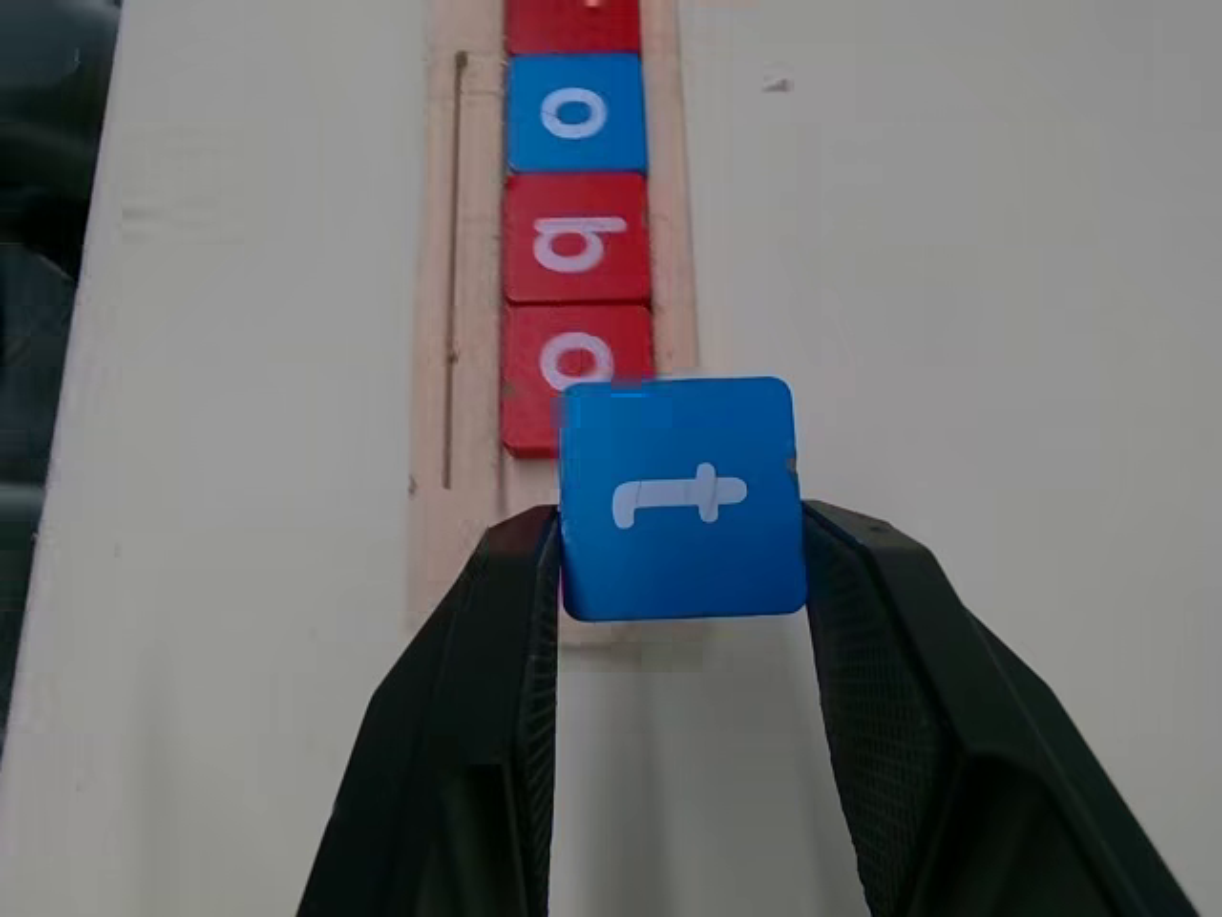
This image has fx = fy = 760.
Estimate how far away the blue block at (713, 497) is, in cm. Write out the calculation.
Real span ~ 3.0 cm
Edge pixels: (562, 504), (798, 494)
Span in pixels = sqrt((798 - 562)**2 + (504 - 494)**2) = 236 px
Distance from the camera = focal length * real span / span in pixels = 760 * 3.0 / 236 = 9.7 cm
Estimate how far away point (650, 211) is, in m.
0.17
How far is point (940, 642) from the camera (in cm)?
6.7
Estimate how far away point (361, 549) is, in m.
0.16
